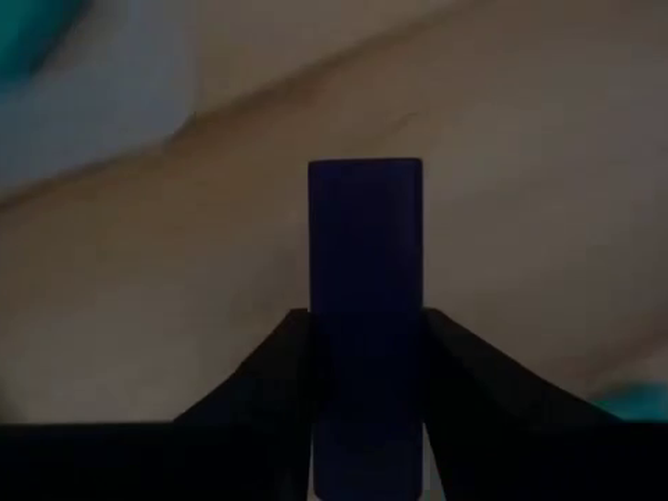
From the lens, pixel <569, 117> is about 6.4 in away.
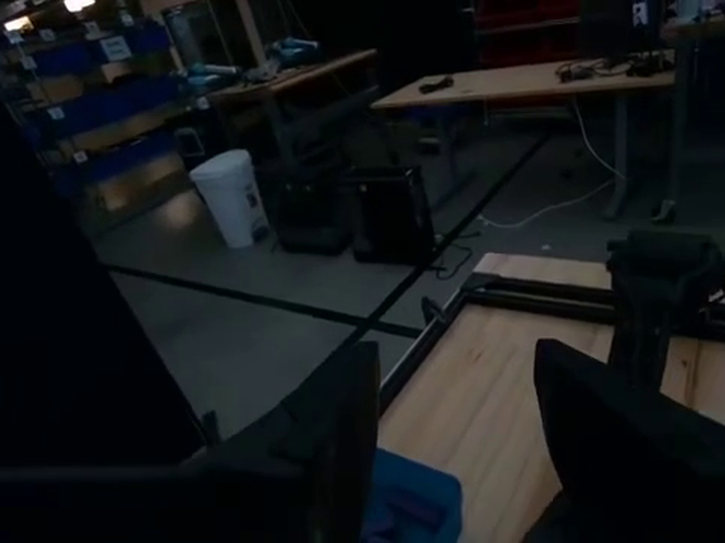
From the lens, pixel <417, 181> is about 103.2 in away.
